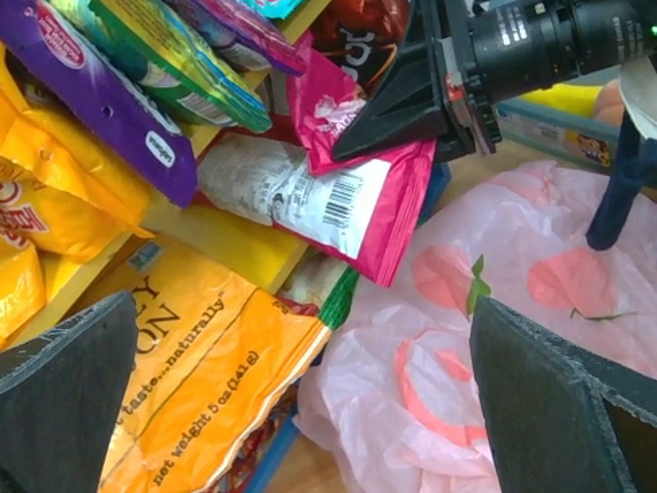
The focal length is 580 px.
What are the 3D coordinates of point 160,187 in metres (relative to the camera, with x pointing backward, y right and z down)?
(-0.303, -0.089, -0.031)

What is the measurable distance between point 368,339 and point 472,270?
0.291 feet

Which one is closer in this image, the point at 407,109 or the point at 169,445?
the point at 169,445

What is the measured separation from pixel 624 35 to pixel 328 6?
0.197m

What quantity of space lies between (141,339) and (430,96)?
237 mm

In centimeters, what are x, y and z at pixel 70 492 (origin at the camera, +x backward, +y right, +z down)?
(-10.6, -4.8, 4.6)

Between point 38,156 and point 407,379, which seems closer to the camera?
point 38,156

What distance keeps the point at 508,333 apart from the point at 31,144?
218 mm

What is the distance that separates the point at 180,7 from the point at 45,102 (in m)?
0.080

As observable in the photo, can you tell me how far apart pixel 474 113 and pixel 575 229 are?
121 mm

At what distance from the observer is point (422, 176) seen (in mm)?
368

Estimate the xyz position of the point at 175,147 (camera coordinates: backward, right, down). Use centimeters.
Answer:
(-30.9, -8.3, -5.4)

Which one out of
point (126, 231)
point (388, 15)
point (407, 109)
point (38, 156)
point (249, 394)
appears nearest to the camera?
point (38, 156)

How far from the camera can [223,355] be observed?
0.352 m

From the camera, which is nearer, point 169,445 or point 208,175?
point 169,445

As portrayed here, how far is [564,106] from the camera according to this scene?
22.93 inches

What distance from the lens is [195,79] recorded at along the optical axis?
0.941 feet

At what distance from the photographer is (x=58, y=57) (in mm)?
243

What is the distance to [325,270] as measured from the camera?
0.457 metres

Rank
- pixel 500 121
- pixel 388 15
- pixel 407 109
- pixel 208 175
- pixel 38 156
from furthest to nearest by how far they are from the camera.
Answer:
pixel 500 121
pixel 208 175
pixel 388 15
pixel 407 109
pixel 38 156

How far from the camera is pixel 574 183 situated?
1.420 ft

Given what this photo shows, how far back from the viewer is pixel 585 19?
0.326m

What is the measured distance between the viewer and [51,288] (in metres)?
0.290
